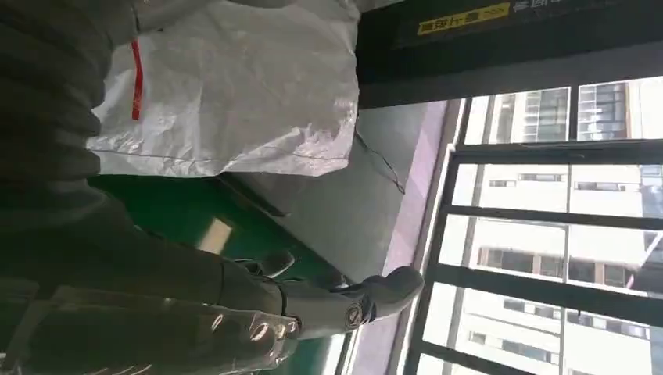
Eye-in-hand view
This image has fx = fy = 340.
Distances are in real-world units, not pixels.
[INFO] distance from the point at (439, 27) to the point at (428, 270): 230.1 centimeters.
[INFO] distance from the point at (485, 40) to the point at (511, 21): 2.9 centimeters.
[INFO] distance from the point at (543, 69) to the point at (516, 55): 2.8 centimeters.
[INFO] camera-to-point at (516, 55) distance: 31.6 centimeters.
[INFO] less depth (the point at (462, 47) vs the point at (428, 270)): The point at (462, 47).
[INFO] the point at (439, 27) camera depth: 37.6 centimeters.
